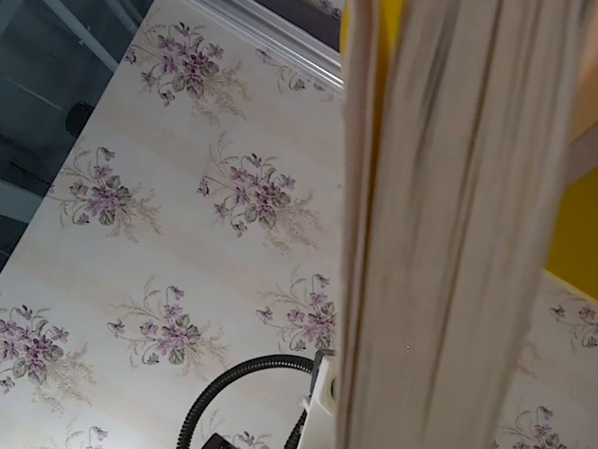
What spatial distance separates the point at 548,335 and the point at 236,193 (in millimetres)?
518

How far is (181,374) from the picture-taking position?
0.793 m

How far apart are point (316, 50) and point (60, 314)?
0.521m

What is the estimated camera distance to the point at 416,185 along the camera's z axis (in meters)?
0.064

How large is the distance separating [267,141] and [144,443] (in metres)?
0.456

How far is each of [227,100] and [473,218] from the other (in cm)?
81.3

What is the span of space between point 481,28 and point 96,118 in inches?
34.24

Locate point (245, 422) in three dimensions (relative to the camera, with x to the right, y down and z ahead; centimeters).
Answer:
(-7.4, 27.8, 77.1)

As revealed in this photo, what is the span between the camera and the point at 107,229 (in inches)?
33.01

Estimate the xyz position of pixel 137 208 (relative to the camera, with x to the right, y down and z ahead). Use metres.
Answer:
(-0.229, -0.015, 0.839)

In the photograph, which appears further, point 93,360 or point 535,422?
point 93,360

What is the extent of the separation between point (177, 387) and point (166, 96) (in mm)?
408

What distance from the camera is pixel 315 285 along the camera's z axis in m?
0.793

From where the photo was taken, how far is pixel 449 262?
6.3 centimetres

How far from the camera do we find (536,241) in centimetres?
6.2

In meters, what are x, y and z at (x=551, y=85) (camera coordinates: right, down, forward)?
(0.031, -0.016, 0.063)

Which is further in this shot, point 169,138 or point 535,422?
point 169,138

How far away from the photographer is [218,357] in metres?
0.792

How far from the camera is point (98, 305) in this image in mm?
821

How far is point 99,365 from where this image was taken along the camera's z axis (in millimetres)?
807
